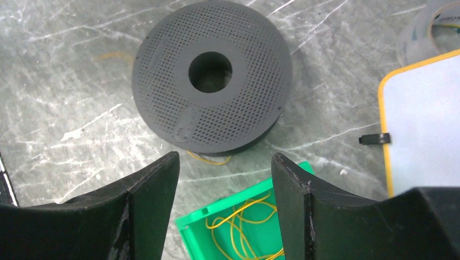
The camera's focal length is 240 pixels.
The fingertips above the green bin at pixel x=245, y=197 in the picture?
Yep.
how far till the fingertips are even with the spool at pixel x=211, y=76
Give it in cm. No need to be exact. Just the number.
21
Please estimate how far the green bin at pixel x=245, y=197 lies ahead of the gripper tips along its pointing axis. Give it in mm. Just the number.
25
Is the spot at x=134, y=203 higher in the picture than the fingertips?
Nope.
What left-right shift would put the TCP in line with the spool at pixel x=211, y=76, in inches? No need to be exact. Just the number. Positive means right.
-1
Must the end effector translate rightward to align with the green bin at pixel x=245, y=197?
Yep.
